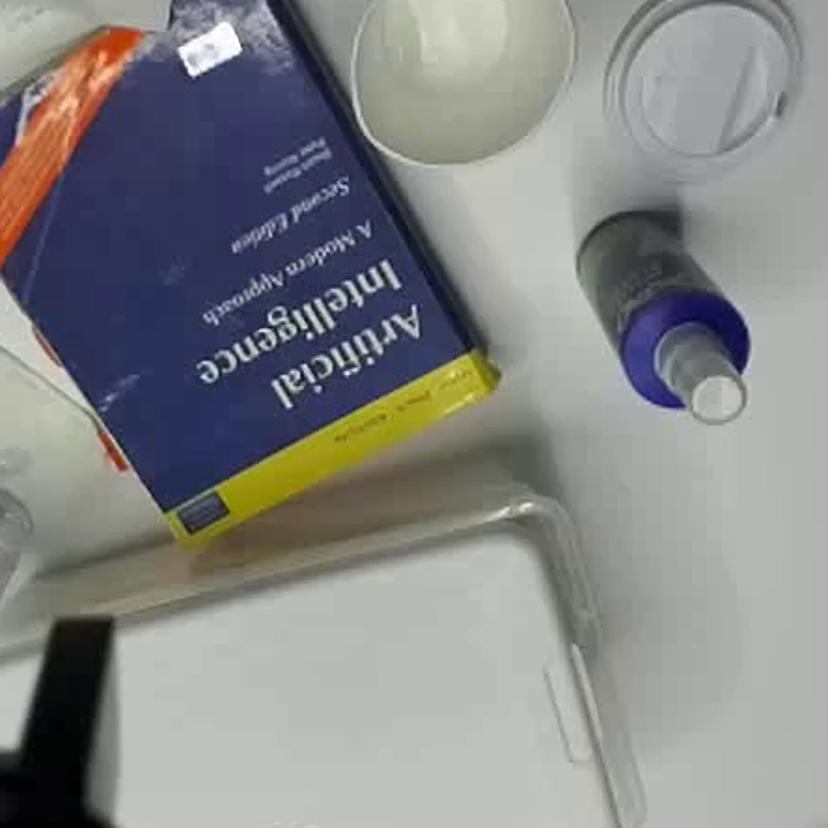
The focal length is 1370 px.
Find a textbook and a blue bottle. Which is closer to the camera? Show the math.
Textbook: at (235, 241), depth ≈ 64.8 cm
Blue bottle: at (661, 312), depth ≈ 54.1 cm
Comparison: 54.1 < 64.8
Answer: blue bottle
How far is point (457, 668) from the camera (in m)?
0.650
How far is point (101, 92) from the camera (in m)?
0.626
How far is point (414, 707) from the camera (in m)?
0.661
